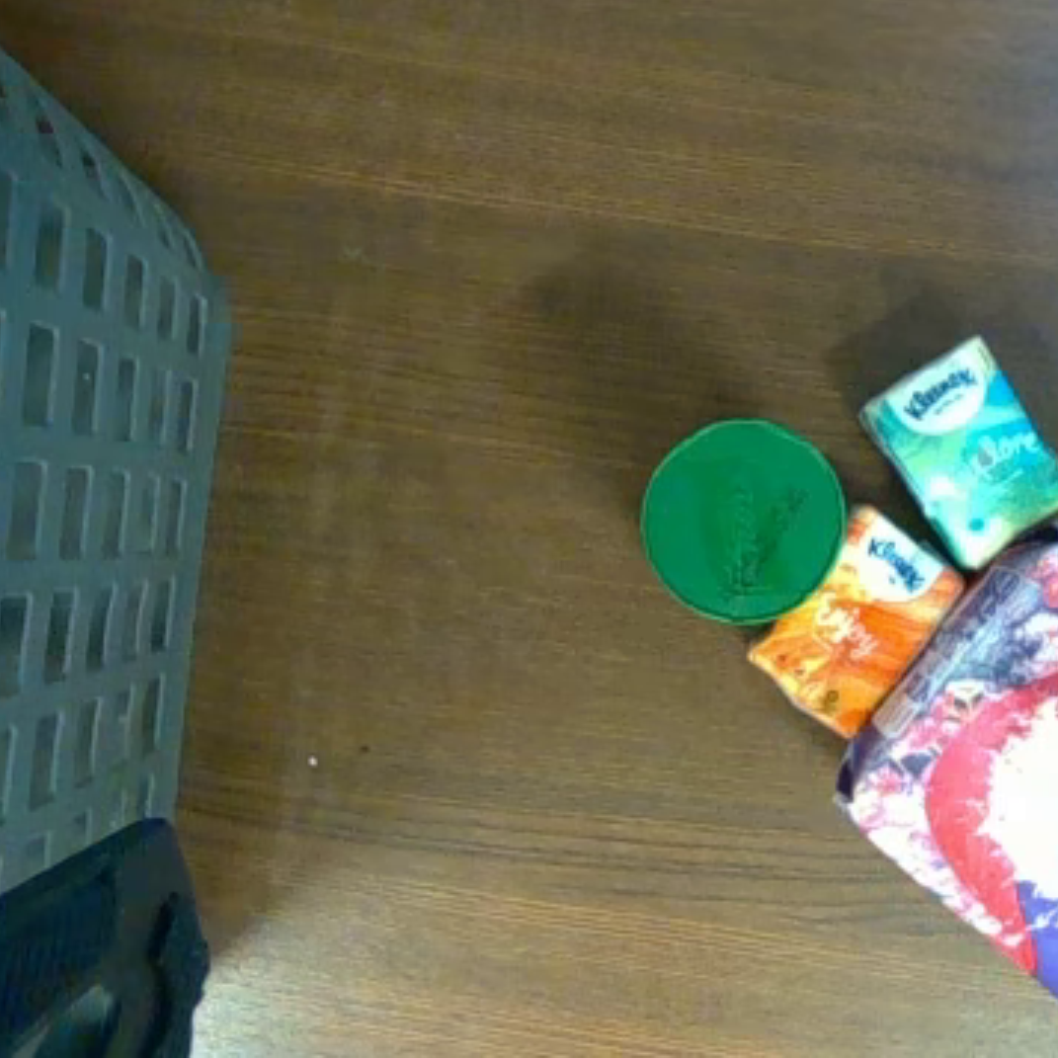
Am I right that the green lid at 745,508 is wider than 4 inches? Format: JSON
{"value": false}
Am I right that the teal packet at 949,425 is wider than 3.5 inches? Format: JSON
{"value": false}
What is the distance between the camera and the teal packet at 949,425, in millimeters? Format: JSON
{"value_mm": 361}
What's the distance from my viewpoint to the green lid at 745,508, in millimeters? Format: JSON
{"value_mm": 310}
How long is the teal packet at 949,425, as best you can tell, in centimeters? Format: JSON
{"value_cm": 7.2}
